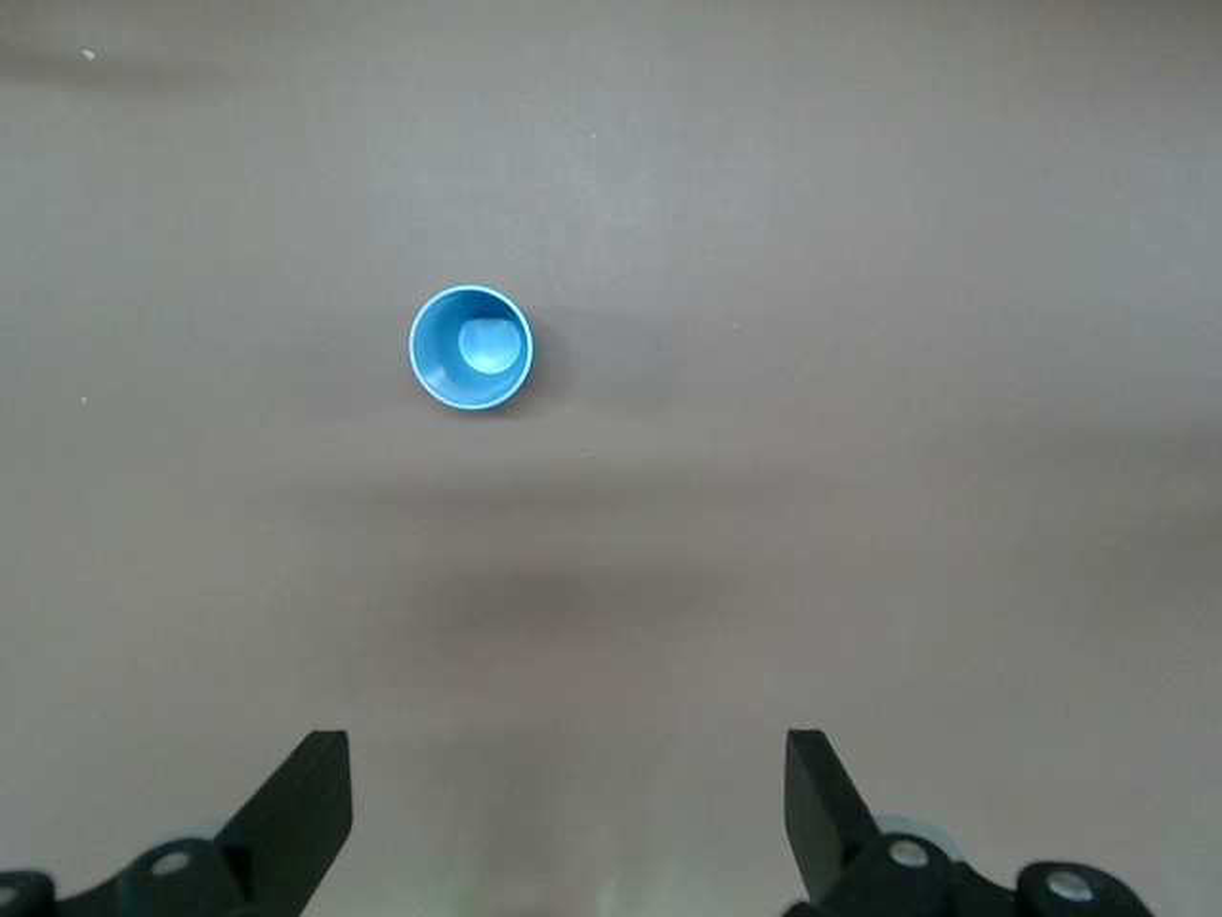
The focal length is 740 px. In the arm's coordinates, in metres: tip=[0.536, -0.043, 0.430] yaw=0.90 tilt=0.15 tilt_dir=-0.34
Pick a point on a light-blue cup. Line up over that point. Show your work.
Light-blue cup: at (468, 342)
Spot straight below the gripper: (577, 422)
Gap right in the picture ≈ -0.082 m
Gap up in the picture ≈ 0.064 m
Picture right, in the arm's axes = (cos(yaw), sin(yaw)) = (cos(0.90), sin(0.90)) = (0.622, 0.783)
Picture up, in the arm's axes = (-sin(yaw), cos(yaw)) = (-0.783, 0.622)
Move = gap right × picture right + gap up × picture up = -0.082 × (0.622, 0.783) + 0.064 × (-0.783, 0.622) = (-0.101, -0.024) m
Goal = tip + move = (0.536, -0.043) + (-0.101, -0.024) = (0.435, -0.067) m
Distance to move = √((-0.101)² + (-0.024)²) = 0.104 m
Lined up before the move (within 0.02 m)? 0.104 ≥ 0.02, so no
